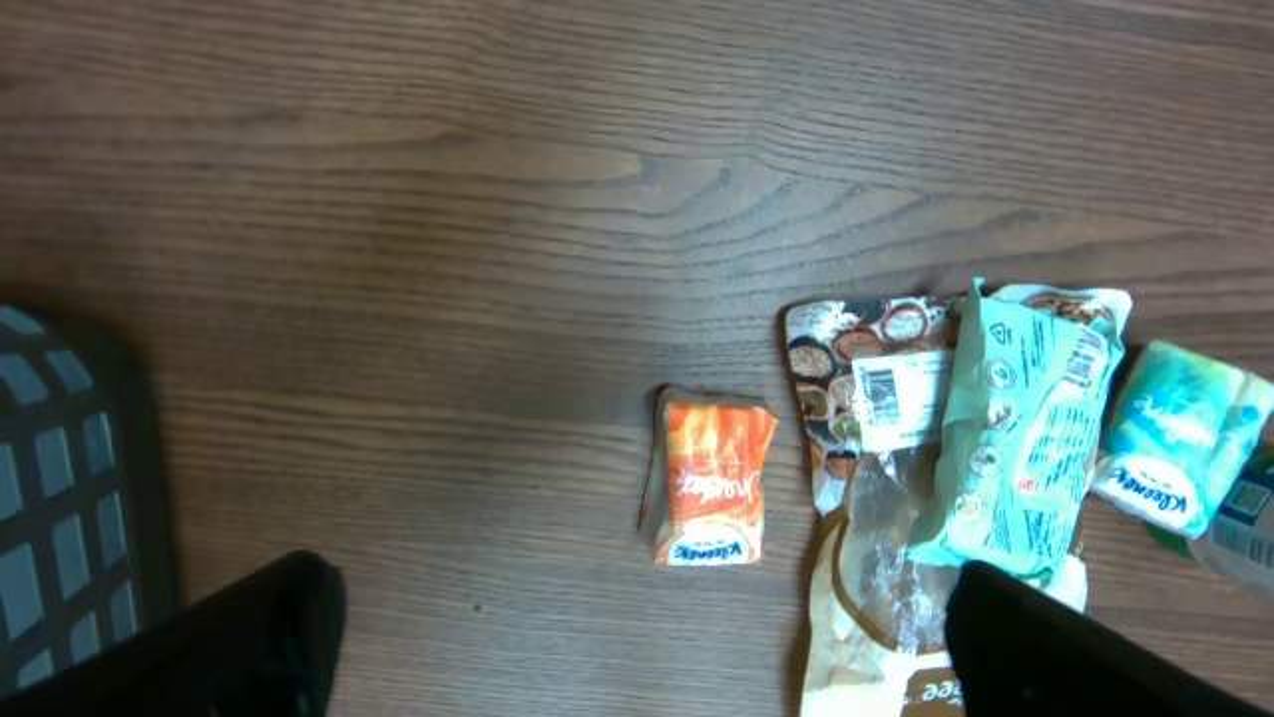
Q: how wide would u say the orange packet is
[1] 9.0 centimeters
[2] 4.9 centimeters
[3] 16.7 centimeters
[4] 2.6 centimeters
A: 2
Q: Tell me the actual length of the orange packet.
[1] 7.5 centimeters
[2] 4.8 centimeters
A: 1
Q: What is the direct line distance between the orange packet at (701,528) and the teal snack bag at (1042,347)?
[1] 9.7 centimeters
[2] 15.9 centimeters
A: 2
